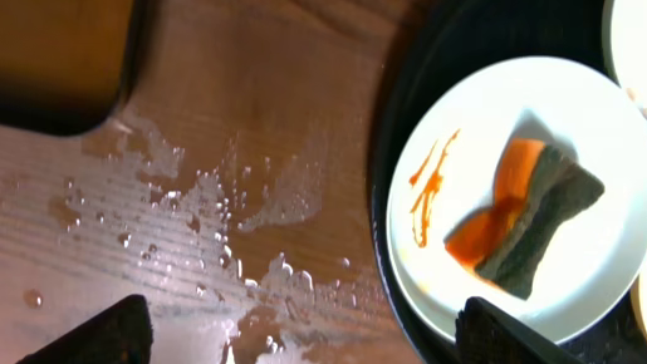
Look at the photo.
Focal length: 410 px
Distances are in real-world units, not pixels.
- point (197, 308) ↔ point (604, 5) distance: 31 centimeters
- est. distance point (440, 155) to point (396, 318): 11 centimeters
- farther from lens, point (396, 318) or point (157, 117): point (396, 318)
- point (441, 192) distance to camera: 26 centimeters
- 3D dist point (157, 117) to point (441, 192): 18 centimeters
